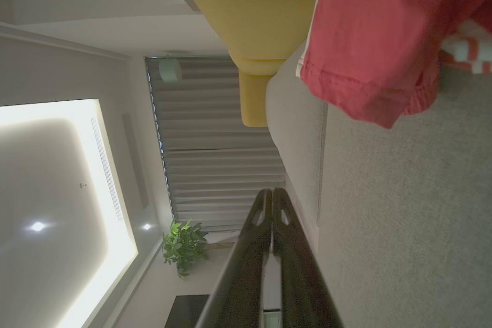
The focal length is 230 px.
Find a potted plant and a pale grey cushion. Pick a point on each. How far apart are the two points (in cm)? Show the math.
Potted plant: at (185, 241), depth ≈ 354.8 cm
Pale grey cushion: at (444, 251), depth ≈ 14.2 cm
Difference in the image plane ≈ 169.7 cm
Depth difference = 354.8 − 14.2 = 340.6 cm
Straight-line distance = √(difference in the image plane² + depth difference²) = √(169.7² + 340.6²) = 380.5 cm
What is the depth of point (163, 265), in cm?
359.2
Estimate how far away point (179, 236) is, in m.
3.57
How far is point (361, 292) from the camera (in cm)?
24.9
